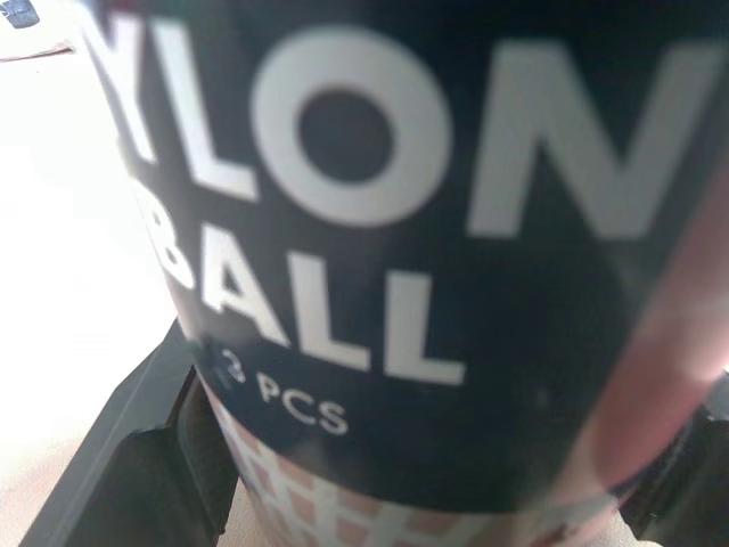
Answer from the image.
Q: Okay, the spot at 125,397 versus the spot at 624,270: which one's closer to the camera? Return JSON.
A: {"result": "spot at 624,270"}
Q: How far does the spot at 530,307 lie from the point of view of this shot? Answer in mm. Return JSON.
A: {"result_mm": 38}
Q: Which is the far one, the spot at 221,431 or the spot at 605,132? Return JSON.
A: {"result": "spot at 221,431"}
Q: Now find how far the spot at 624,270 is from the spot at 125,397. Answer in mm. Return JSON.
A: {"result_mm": 59}
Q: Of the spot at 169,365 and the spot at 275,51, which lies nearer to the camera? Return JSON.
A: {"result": "spot at 275,51"}
